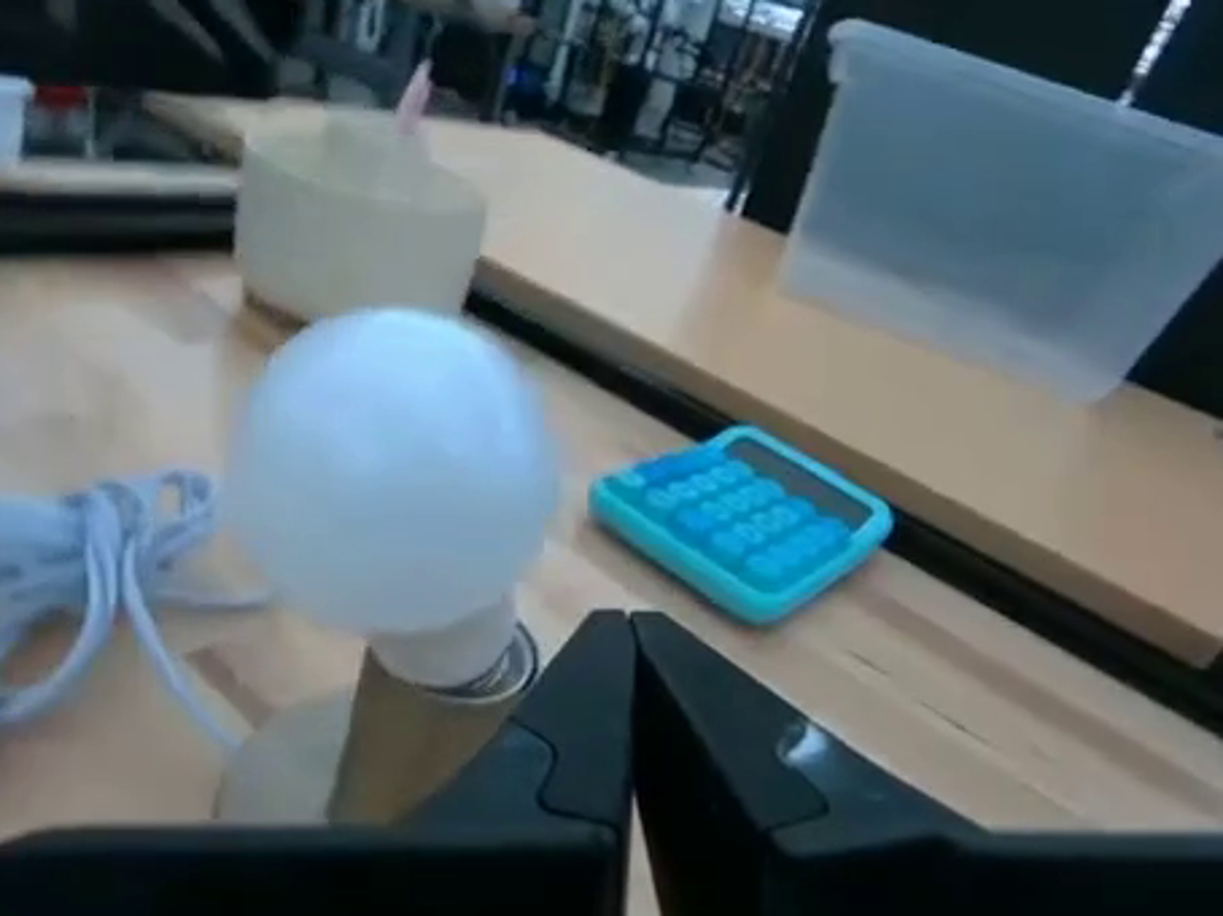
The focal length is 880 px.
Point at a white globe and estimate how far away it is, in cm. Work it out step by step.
Pixel: (391, 472)
Edges: (356, 628), (433, 317)
Size in pixels = sqrt((433 - 356)**2 + (628 - 317)**2) = 320 px
Physical size ~ 5.7 cm
Distance = focal length * physical size / size in pixels = 880 * 5.7 / 320 = 15.7 cm
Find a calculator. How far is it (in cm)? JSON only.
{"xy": [734, 510], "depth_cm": 42.4}
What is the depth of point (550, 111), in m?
6.144
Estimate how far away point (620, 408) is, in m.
0.572
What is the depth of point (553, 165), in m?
1.250
